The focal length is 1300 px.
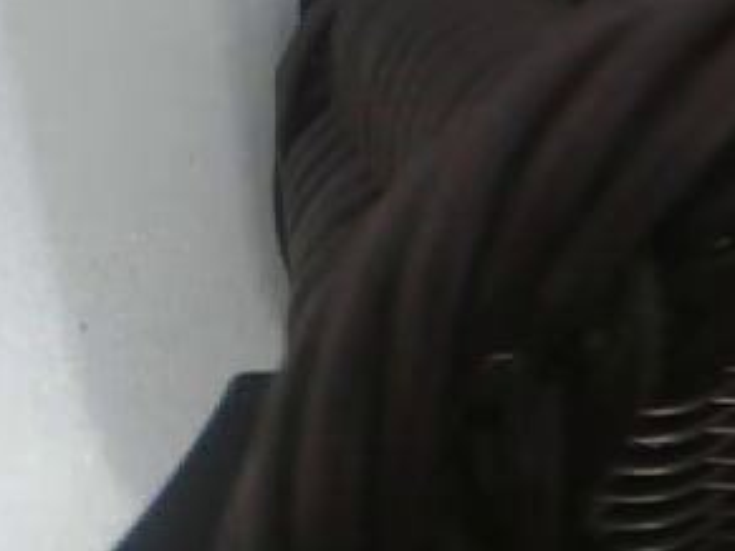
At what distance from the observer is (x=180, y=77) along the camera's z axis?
0.527 ft

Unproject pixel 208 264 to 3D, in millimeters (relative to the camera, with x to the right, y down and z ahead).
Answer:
(-21, -2, 175)

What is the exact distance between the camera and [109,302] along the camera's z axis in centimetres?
17.4

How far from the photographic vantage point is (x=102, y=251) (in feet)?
0.56

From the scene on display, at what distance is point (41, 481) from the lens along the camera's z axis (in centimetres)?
18.5

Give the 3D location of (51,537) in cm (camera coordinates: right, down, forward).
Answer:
(-4.5, 3.7, 19.0)

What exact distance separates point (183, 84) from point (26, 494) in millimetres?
64

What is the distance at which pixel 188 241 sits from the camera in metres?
0.17

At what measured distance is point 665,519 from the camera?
21.5 cm

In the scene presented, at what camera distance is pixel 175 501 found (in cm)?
9.3

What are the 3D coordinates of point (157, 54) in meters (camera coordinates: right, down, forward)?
(-0.026, -0.027, 0.158)

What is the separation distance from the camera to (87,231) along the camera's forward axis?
167 mm

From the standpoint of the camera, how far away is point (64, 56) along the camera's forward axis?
6.12 inches
